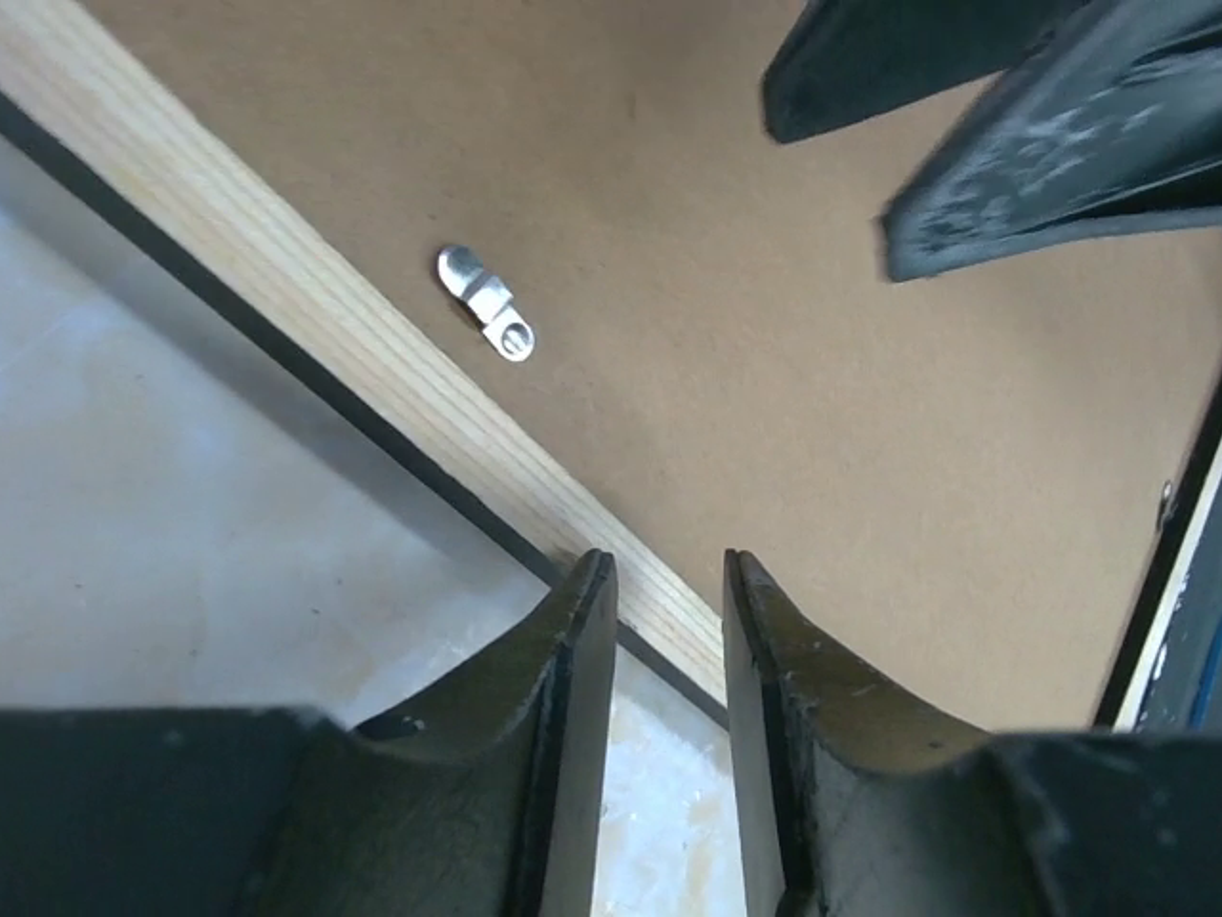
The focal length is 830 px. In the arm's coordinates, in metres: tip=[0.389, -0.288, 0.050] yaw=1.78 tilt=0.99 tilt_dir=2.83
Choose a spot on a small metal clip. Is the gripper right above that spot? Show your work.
Small metal clip: at (474, 285)
Going straight down, the gripper lands at: (621, 554)
Gap right in the image ≈ -0.030 m
Gap up in the image ≈ 0.048 m
Image right, in the arm's axes = (cos(yaw), sin(yaw)) = (cos(1.78), sin(1.78)) = (-0.208, 0.978)
Image up, in the arm's axes = (-sin(yaw), cos(yaw)) = (-0.978, -0.208)
Move = gap right × image right + gap up × image up = -0.030 × (-0.208, 0.978) + 0.048 × (-0.978, -0.208) = (-0.041, -0.039) m
Goal = tip + move = (0.389, -0.288) + (-0.041, -0.039) = (0.348, -0.327) m
Length of the move = √((-0.041)² + (-0.039)²) = 0.057 m
Lined up (within 0.02 m)? 0.057 ≥ 0.02, so no
